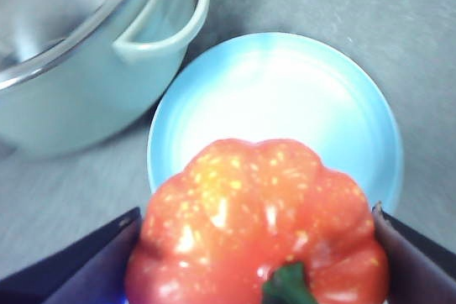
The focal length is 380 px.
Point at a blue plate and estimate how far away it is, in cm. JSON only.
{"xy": [260, 86], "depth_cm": 33.7}
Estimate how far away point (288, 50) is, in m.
0.330
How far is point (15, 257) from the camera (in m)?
0.303
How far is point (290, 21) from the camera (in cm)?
35.6
